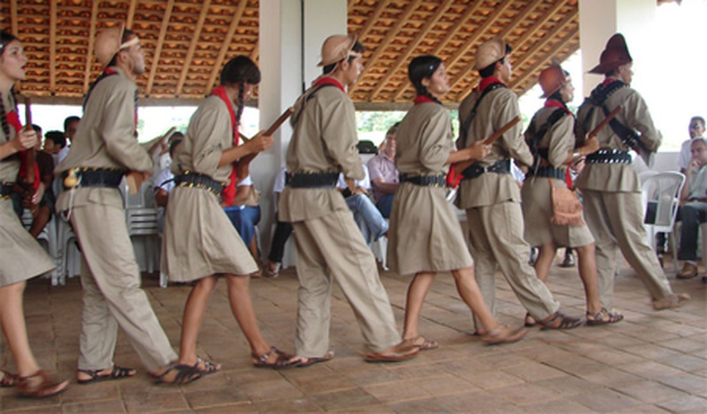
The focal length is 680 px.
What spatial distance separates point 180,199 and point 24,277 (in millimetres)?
738

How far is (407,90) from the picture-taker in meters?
15.4

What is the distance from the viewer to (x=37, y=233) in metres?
5.43

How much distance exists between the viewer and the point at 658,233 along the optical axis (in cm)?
705

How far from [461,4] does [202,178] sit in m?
9.96

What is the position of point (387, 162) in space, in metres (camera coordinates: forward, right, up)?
(7.01, 0.35, 0.46)

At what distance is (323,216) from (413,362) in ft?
2.86

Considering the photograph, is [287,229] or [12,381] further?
[287,229]

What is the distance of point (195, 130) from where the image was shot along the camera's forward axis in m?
3.16

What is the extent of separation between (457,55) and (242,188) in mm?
11059

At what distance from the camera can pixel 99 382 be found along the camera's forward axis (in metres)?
3.13

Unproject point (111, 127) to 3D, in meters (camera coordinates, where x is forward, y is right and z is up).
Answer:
(2.89, -1.03, 0.34)

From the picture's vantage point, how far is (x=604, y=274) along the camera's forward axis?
440cm

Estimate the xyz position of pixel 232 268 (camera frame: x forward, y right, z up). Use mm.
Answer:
(3189, -566, -288)

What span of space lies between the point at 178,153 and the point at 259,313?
1871 millimetres

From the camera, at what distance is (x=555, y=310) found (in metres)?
3.95

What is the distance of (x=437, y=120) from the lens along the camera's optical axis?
11.6ft

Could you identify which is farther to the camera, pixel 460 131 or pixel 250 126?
pixel 250 126

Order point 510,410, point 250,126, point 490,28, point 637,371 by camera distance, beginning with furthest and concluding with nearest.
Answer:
point 250,126
point 490,28
point 637,371
point 510,410

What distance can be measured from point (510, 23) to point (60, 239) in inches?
370

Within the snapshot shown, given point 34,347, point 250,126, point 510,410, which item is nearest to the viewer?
point 510,410

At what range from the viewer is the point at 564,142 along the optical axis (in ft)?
13.5

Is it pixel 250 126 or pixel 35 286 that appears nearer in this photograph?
pixel 35 286
